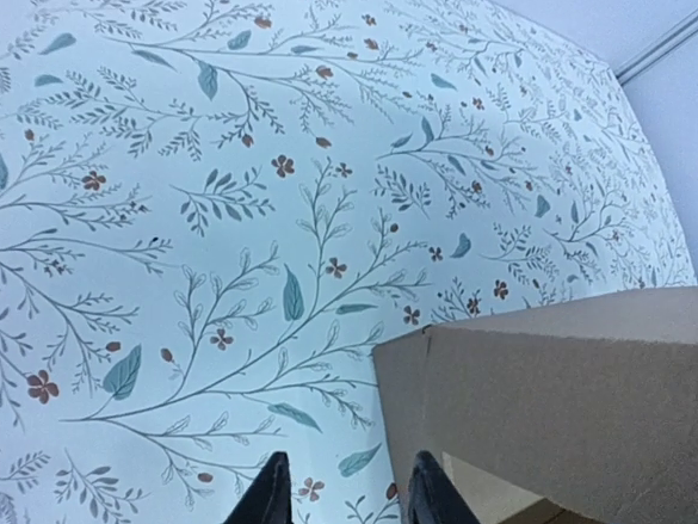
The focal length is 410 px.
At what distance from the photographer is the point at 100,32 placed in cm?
24.4

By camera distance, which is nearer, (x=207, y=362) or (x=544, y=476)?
(x=544, y=476)

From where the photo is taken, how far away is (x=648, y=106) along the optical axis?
64.6 centimetres

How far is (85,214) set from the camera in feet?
0.684

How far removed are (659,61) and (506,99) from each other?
21.64 inches

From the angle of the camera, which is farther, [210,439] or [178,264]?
[178,264]

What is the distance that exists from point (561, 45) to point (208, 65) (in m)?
0.593

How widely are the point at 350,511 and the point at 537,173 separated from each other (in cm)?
36.3

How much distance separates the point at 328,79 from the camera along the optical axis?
315mm

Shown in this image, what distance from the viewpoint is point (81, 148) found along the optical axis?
217mm

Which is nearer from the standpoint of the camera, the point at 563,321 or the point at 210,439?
the point at 563,321

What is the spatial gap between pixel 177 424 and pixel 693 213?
33.83 inches

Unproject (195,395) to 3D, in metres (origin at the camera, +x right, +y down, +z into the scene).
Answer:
(-0.085, 0.074, 0.206)

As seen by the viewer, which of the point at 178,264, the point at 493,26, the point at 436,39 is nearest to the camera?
the point at 178,264

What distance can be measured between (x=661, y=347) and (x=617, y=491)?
0.150ft

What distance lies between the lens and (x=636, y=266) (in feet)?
1.439

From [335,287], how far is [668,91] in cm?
82.0

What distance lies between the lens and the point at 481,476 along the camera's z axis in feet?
0.850

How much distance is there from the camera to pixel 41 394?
17.0 centimetres

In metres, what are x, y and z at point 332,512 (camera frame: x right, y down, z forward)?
(-0.010, 0.151, 0.214)

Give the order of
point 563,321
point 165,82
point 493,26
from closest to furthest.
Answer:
point 563,321, point 165,82, point 493,26

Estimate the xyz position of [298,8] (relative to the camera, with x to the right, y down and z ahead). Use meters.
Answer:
(-0.047, -0.238, 0.331)

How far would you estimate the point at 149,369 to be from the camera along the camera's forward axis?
0.658ft
